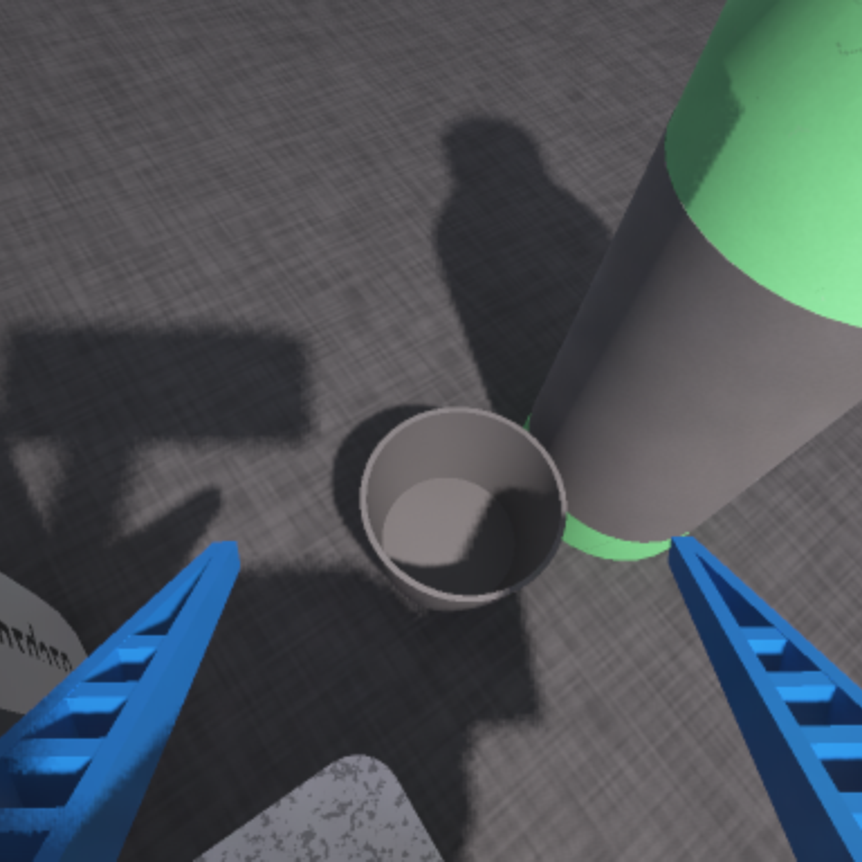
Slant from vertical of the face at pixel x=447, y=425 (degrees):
8
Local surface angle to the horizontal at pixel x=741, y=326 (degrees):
90
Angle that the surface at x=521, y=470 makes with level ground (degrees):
81
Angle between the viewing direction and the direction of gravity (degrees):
29
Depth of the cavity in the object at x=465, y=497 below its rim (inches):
1
